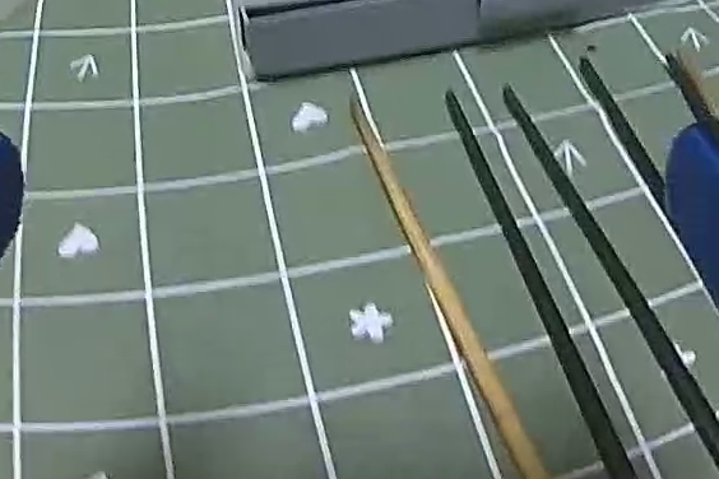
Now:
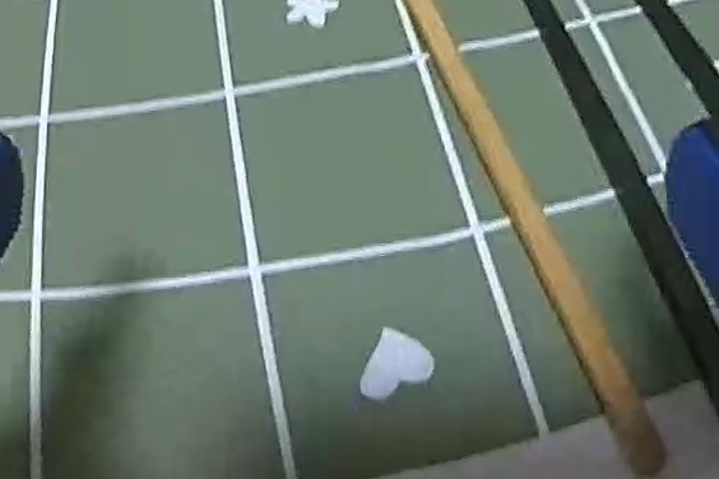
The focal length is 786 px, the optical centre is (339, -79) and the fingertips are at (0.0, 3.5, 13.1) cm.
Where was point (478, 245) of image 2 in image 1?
out of view
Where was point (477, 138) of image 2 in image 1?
[503, 429]
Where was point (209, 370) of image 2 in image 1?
out of view
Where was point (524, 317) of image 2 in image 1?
out of view
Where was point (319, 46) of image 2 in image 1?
[379, 358]
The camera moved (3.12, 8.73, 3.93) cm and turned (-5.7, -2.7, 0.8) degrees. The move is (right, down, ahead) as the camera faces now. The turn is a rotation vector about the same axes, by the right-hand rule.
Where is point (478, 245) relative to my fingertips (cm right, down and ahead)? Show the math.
In image 1: out of view, so can't triangulate
Depth by eye ≈ 15.7 cm
Right of the camera ≈ 3.0 cm
Down from the camera ≈ 7.0 cm
Offset = (right, down, depth) - fingertips = (3.0, 7.0, 15.7) - (0.0, 3.5, 13.1) = (3.0, 3.5, 2.6) cm
Between the fingers? no
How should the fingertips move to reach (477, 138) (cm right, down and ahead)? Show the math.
In image 1: (503, 429)
Lens distortion: too large to triangulate
Depth by eye ≈ 17.7 cm
Right of the camera ≈ 3.2 cm
Down from the camera ≈ 5.1 cm
Offset = (right, down, depth) - fingertips = (3.2, 5.1, 17.7) - (0.0, 3.5, 13.1) = (3.2, 1.6, 4.6) cm
Between the fingers? no
